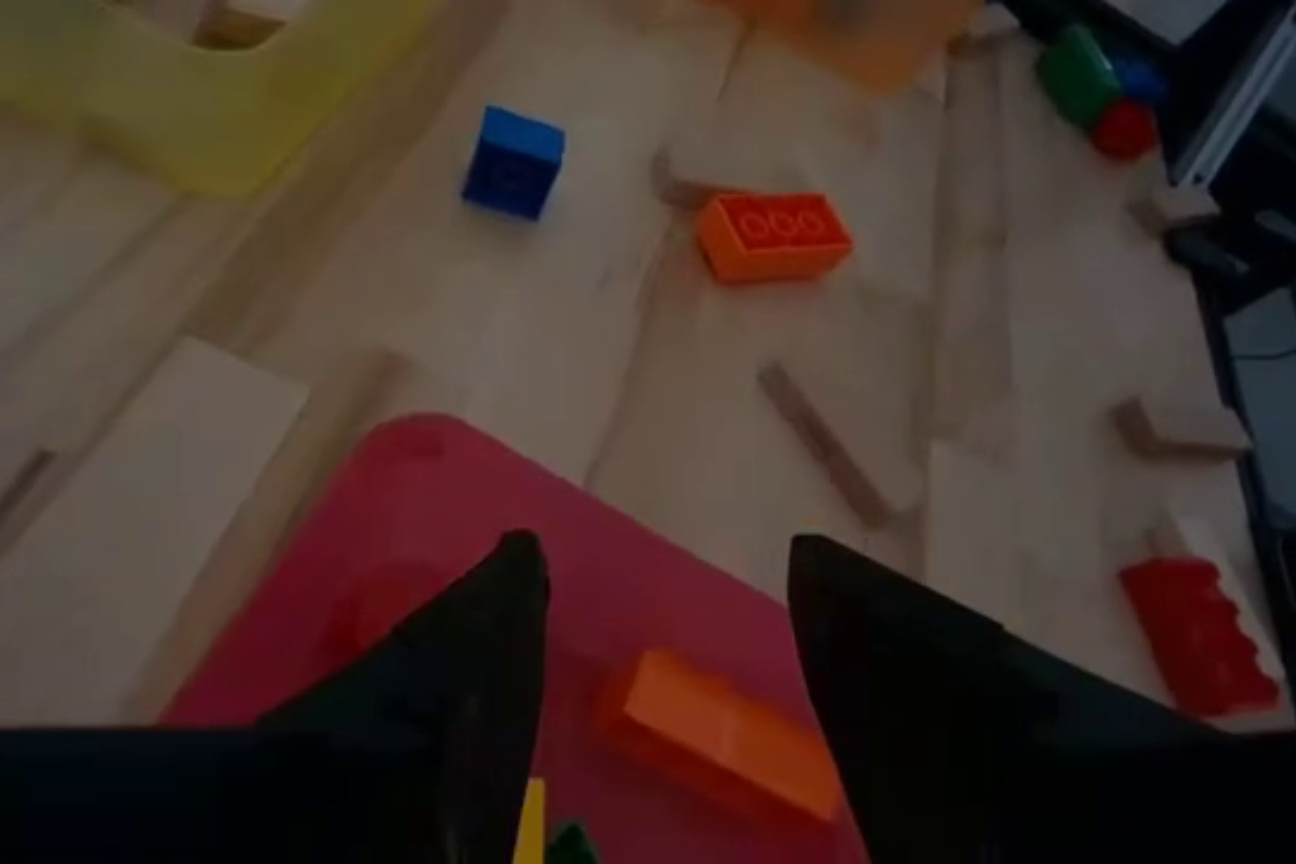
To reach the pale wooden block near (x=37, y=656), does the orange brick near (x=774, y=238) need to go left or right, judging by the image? left
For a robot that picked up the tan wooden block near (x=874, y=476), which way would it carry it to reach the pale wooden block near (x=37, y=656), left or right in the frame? left
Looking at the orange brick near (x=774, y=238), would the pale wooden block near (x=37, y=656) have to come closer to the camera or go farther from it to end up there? farther
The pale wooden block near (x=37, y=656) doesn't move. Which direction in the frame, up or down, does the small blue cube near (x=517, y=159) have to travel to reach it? down
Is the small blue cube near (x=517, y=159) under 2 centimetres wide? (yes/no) no
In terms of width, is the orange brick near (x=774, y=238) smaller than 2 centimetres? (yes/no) no
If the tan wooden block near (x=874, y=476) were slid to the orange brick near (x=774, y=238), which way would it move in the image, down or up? up
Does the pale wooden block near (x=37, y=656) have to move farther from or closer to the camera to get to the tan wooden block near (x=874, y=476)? farther
